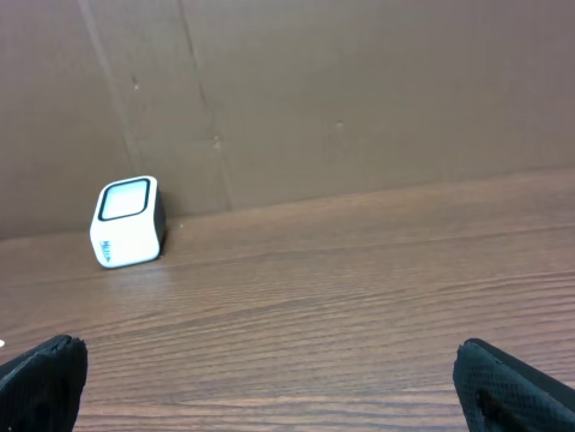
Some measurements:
**Question:** Tell me how far into the scene the spot at pixel column 67, row 239 sits, measured from the camera.
[A] 64 mm [B] 302 mm [C] 657 mm [D] 139 mm
**Answer:** C

**Question:** Give the depth of the spot at pixel column 427, row 183 relative to the camera.
[A] 338 mm [B] 620 mm
**Answer:** B

**Question:** Quick one: depth of the spot at pixel column 379, row 311?
[A] 1340 mm [B] 710 mm [C] 376 mm [D] 2530 mm
**Answer:** C

